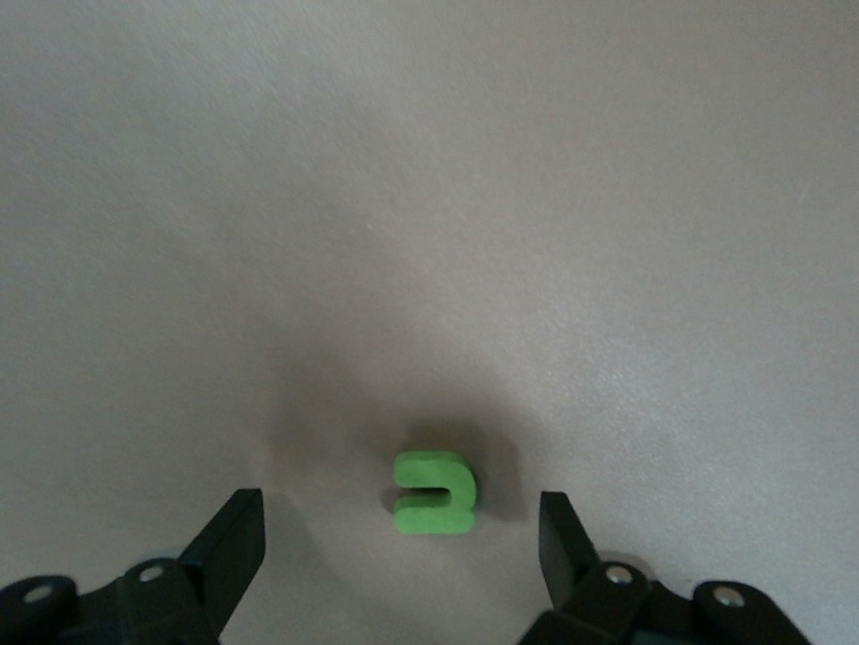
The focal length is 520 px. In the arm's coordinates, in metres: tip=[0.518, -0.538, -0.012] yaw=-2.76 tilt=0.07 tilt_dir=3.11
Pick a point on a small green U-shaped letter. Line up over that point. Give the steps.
Small green U-shaped letter: pixel (462, 491)
Where the gripper would land: (401, 525)
Error right in the picture ≈ 0.019 m
Error up in the picture ≈ 0.017 m
Picture right, in the arm's axes = (cos(yaw), sin(yaw)) = (cos(-2.76), sin(-2.76)) = (-0.928, -0.372)
Picture up, in the arm's axes = (-sin(yaw), cos(yaw)) = (0.372, -0.928)
Move = error right · picture right + error up · picture up = 0.019 · (-0.928, -0.372) + 0.017 · (0.372, -0.928) = (-0.011, -0.023) m
Goal = tip + move = (0.518, -0.538) + (-0.011, -0.023) = (0.507, -0.561) m
Length of the move = √((-0.011)² + (-0.023)²) = 0.025 m
Lined up before moving (within 0.02 m)? 0.025 ≥ 0.02, so no
